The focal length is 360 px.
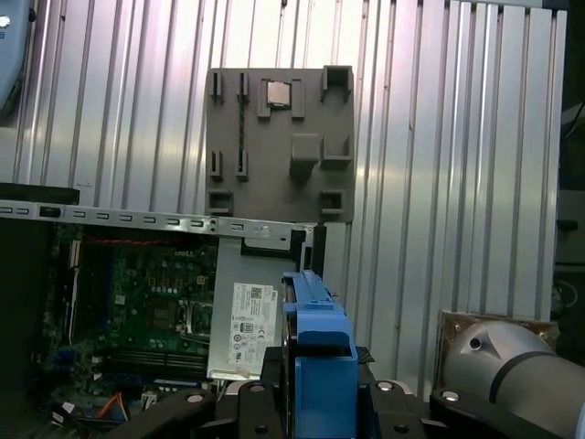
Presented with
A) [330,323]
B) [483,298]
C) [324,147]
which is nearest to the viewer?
[330,323]

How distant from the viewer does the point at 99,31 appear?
0.522m

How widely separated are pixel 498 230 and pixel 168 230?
0.447 meters

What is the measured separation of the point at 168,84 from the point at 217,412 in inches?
20.07

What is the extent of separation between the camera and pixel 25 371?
0.451 metres

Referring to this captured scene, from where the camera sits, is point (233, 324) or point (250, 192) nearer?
point (233, 324)

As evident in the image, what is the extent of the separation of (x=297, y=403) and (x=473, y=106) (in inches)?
20.99

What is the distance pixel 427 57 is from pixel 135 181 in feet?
1.504

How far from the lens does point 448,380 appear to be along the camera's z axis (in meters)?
0.487

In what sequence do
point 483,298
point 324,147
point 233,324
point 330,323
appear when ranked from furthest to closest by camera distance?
point 483,298
point 324,147
point 233,324
point 330,323

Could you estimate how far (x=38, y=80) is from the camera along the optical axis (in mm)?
519

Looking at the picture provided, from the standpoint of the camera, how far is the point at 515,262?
0.511 m

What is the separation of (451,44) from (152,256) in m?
0.524

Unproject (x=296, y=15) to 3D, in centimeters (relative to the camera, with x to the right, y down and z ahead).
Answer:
(0.8, -30.7, 52.6)

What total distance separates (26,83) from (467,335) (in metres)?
0.718

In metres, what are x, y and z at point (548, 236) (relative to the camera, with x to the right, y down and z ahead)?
(0.370, 0.016, 0.513)

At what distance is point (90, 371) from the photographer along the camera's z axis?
479 mm

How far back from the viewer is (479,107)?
522mm

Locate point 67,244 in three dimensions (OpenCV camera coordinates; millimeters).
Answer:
(-302, 27, 484)

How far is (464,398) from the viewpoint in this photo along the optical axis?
10.9cm

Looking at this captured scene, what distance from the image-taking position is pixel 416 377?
504mm

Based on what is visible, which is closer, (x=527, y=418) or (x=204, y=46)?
(x=527, y=418)

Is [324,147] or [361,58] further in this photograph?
[361,58]
